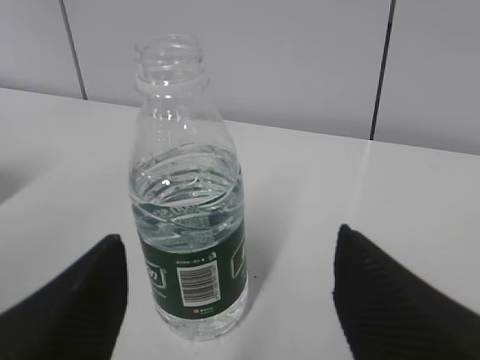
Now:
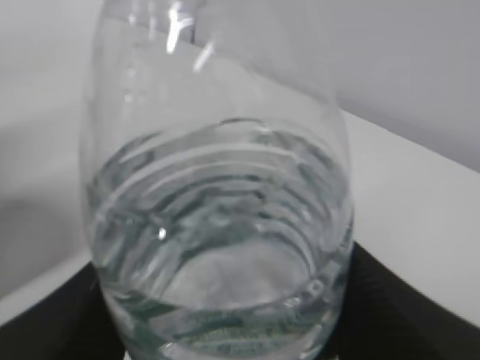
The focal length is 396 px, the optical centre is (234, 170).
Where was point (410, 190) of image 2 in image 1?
[268, 149]
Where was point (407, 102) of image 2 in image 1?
[252, 97]
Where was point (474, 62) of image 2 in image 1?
[279, 60]
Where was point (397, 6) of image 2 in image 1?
[223, 38]
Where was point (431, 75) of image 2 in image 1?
[259, 75]
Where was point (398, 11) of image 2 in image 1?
[225, 41]
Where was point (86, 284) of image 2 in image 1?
on the gripper
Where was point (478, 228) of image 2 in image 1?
[312, 157]
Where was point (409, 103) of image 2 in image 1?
[253, 97]
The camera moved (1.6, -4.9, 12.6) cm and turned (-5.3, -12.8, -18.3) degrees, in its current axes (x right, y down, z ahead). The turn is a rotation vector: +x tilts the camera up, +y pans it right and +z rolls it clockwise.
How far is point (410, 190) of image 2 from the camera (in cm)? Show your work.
Match in image 1: (268, 149)
Lens distortion: small
With the camera's turn undone = (268, 149) rotated by (5.3, 12.8, 18.3) degrees = (371, 138)
Shift in y = 138 − 190 = -52 px
Pixels from centre = 138 − 170 = -32 px
Depth = (focal length × move down − pixels from centre × move ahead) ÷ shift = (396 × (-4.9) − (-32) × 12.6) ÷ (-52) = (-1940.4 − (-403.2)) ÷ (-52) = -1537.2 ÷ (-52) = 29.6 cm
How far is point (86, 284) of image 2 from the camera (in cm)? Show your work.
Match in image 1: it moves with the camera, so can't triangulate
Depth by eye ≈ 8.8 cm
